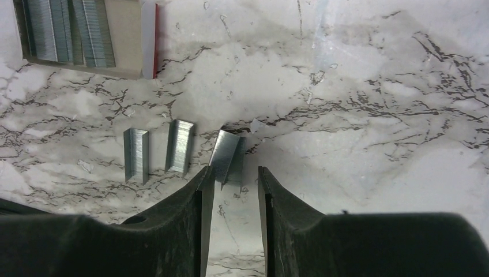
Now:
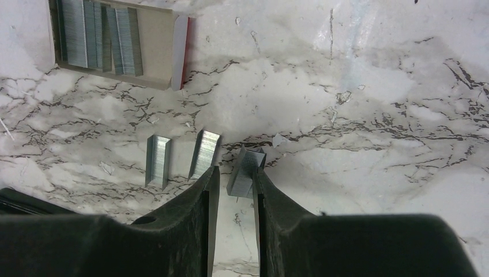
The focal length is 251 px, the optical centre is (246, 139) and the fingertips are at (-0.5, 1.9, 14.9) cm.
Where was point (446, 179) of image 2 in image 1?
[425, 155]
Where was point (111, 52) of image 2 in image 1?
[81, 44]
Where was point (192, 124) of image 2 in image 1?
[168, 115]
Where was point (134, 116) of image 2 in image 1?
[110, 110]
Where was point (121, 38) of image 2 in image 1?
[90, 30]
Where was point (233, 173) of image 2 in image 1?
[213, 162]
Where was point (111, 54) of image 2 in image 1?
[81, 47]
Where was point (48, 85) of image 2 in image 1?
[20, 83]
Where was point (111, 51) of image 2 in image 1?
[81, 43]
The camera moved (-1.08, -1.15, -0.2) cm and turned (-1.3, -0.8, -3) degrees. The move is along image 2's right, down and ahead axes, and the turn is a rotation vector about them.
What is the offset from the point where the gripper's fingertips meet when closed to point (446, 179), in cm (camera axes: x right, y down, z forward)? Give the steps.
Match in image 1: (425, 155)
Lens distortion: small
Corrected for the turn = (425, 155) rotated by (1.3, 0.8, 3) degrees = (429, 159)
Parallax in y = 159 − 179 = -20 px
Pixels from centre = 159 − 139 = 20 px
Depth = (focal length × move down − pixels from centre × move ahead) ÷ parallax = (251 × (-1.15) − 20 × (-0.2)) ÷ (-20) = (-288.65 − (-4)) ÷ (-20) = -284.65 ÷ (-20) = 14.2 cm
Right of the camera ≈ 11.5 cm
Down from the camera ≈ 2.3 cm
Offset = (right, down, depth) − fingertips = (11.5, 2.3, 14.2) − (-0.5, 1.9, 14.9) = (12.0, 0.4, -0.7) cm
Is that point where the fingertips would close? no
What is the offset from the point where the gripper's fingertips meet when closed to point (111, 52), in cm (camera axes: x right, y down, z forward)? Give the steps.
Match in image 1: (81, 44)
Lens distortion: small
Corrected for the turn = (81, 44) rotated by (1.3, 0.8, 3) degrees = (90, 30)
Parallax in y = 30 − 52 = -22 px
Pixels from centre = 30 − 139 = -109 px
Depth = (focal length × move down − pixels from centre × move ahead) ÷ parallax = (251 × (-1.15) − (-109) × (-0.2)) ÷ (-22) = (-288.65 − 21.8) ÷ (-22) = -310.45 ÷ (-22) = 14.1 cm
Right of the camera ≈ -7.7 cm
Down from the camera ≈ -5.0 cm
Offset = (right, down, depth) − fingertips = (-7.7, -5.0, 14.1) − (-0.5, 1.9, 14.9) = (-7.2, -6.9, -0.8) cm
Is that point where the fingertips would close? no
